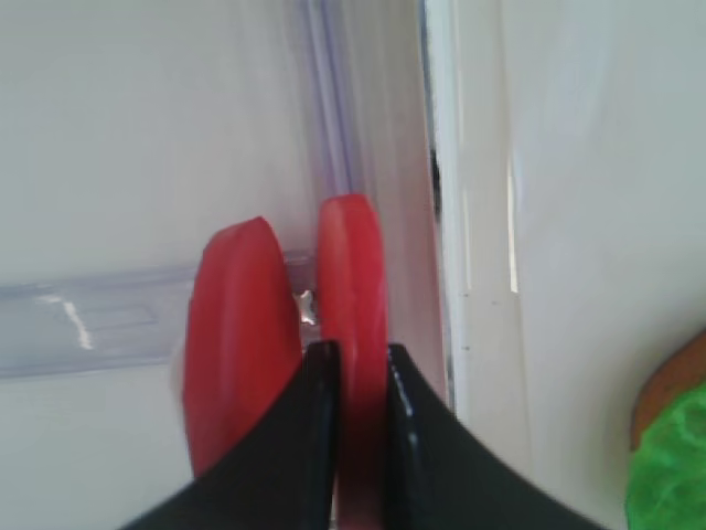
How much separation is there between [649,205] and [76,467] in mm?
221

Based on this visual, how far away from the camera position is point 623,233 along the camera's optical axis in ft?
0.55

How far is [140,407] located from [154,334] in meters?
0.03

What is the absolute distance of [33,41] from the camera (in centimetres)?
15.2

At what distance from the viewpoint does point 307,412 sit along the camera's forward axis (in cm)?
8.6

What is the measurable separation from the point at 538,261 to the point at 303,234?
0.247ft

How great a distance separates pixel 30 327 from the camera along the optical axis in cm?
18.4

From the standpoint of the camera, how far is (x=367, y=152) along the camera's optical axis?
0.16 m

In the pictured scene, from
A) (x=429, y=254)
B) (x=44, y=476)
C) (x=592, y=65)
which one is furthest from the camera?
(x=44, y=476)

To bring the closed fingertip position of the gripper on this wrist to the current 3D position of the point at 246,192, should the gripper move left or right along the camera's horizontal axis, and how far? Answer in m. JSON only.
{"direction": "left", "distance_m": 0.034}

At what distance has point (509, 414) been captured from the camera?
0.19 m

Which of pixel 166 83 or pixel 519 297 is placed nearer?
pixel 166 83

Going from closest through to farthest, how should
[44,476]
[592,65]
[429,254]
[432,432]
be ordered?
[432,432], [592,65], [429,254], [44,476]

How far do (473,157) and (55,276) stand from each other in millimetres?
139

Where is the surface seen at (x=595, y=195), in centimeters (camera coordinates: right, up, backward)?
(7.3, 1.3, -16.4)

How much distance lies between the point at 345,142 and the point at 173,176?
0.175ft

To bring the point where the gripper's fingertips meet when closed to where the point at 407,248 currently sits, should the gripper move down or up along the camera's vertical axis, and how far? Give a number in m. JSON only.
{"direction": "up", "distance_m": 0.025}

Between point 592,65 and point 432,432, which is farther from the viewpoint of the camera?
point 592,65

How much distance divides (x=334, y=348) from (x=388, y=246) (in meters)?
0.07

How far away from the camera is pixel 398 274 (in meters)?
0.17

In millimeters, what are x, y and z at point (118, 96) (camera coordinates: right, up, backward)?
(-68, 41, -156)

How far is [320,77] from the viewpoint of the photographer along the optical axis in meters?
0.15

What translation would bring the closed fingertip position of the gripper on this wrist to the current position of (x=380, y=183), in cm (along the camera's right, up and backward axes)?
(0.7, 4.5, -4.3)

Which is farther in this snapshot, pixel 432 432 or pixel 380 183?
pixel 380 183

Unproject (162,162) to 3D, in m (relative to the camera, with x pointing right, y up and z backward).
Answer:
(-0.058, 0.023, -0.163)

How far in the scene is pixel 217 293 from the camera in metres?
0.11

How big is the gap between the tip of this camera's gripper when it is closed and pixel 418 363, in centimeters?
7.0
